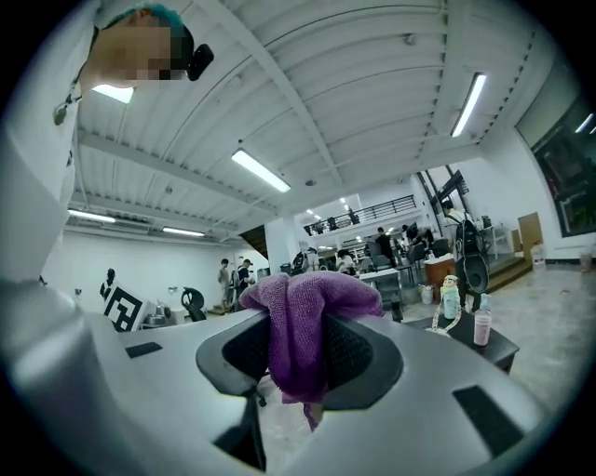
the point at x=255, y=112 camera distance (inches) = 50
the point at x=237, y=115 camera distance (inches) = 49
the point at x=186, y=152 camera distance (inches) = 58
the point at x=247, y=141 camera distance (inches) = 65
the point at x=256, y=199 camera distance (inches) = 125
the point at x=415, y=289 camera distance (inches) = 88
